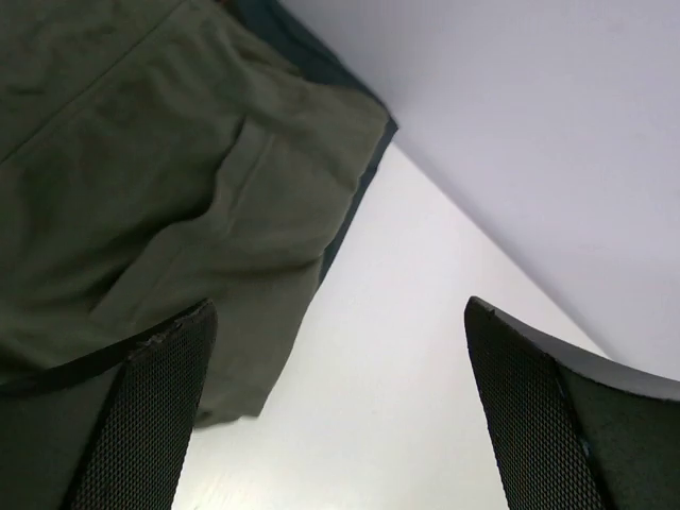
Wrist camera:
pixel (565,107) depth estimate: 265 mm
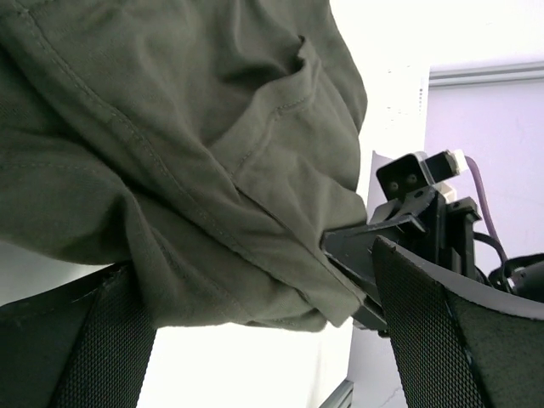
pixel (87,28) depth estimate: 104 mm
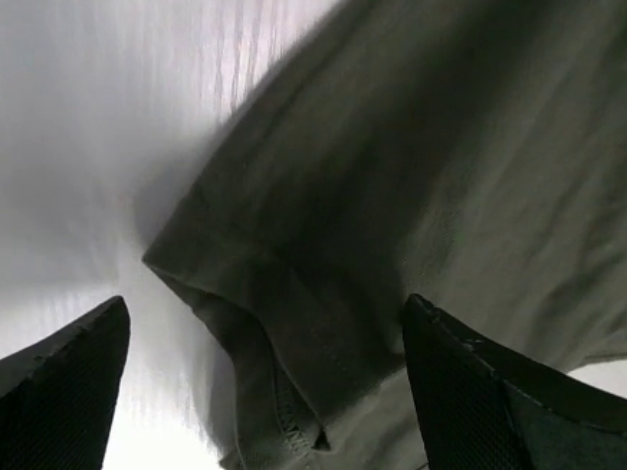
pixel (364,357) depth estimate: 163 mm
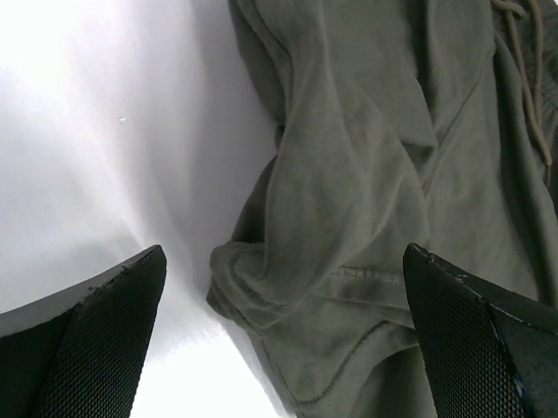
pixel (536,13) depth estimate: 311 mm
